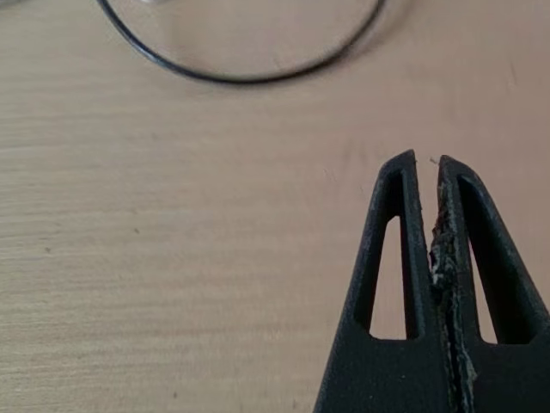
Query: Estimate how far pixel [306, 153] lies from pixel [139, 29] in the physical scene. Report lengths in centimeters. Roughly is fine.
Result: Around 18 cm
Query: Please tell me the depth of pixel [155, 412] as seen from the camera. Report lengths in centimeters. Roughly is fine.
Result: Around 24 cm
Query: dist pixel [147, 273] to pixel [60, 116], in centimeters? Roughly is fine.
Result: Around 14 cm
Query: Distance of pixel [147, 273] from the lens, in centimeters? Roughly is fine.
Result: Around 28 cm
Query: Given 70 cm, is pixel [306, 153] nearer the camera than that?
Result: Yep
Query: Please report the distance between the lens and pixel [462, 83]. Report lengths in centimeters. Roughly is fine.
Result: Around 33 cm
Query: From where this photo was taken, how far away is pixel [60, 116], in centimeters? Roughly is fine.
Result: Around 36 cm
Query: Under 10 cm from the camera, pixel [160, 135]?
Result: Nope
